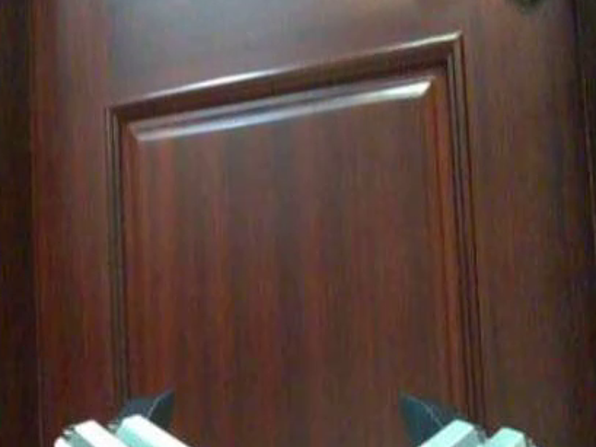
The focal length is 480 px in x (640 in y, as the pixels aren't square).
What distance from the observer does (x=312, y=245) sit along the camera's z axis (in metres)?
0.569

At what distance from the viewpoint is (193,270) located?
594 mm

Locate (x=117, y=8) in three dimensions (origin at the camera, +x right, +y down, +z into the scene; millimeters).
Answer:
(-246, -219, 631)

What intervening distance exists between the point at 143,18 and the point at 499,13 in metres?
0.435

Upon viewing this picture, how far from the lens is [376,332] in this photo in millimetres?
549

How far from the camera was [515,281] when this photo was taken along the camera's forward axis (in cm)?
52.2

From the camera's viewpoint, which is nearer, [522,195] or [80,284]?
[522,195]

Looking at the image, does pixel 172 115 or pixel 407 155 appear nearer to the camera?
pixel 407 155

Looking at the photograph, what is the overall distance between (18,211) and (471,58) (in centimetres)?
58.0

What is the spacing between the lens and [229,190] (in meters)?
0.591

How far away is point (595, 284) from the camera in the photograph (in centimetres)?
50.4

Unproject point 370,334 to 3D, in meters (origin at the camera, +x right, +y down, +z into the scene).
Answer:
(0.082, 0.096, 0.550)

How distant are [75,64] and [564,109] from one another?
60.4cm

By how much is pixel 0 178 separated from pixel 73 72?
0.476ft

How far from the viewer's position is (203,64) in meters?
0.606

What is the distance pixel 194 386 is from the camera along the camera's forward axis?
586mm

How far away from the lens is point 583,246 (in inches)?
20.04

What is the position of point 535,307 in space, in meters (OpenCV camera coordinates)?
(0.250, 0.068, 0.516)

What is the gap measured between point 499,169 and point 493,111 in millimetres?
49

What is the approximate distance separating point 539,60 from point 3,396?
2.263 ft

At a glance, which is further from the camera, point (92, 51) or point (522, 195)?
point (92, 51)
